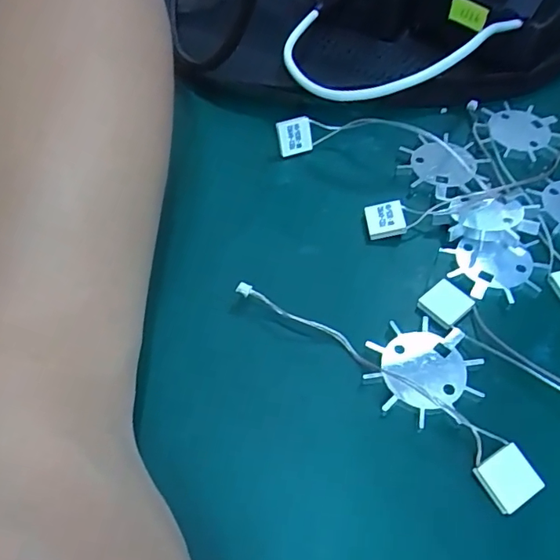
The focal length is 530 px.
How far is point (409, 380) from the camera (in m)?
0.18
